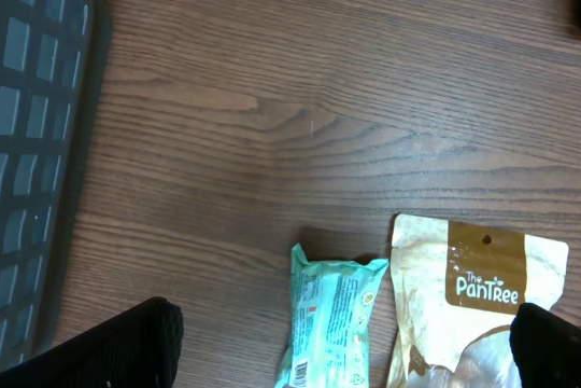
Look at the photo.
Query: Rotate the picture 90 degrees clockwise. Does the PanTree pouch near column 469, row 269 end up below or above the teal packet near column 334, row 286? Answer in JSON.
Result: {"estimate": "below"}
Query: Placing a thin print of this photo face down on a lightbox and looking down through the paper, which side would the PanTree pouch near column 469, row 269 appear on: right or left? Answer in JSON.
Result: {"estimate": "left"}
